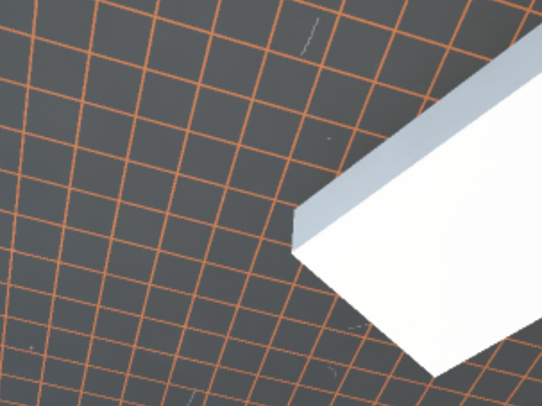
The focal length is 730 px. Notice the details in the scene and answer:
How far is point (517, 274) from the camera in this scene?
1.093 ft

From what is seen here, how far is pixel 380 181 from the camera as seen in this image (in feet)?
1.042

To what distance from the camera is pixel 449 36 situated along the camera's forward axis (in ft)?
1.019

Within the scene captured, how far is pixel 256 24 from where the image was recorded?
313 millimetres

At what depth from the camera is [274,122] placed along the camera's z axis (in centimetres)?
33.9

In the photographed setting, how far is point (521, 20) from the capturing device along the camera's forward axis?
305 millimetres
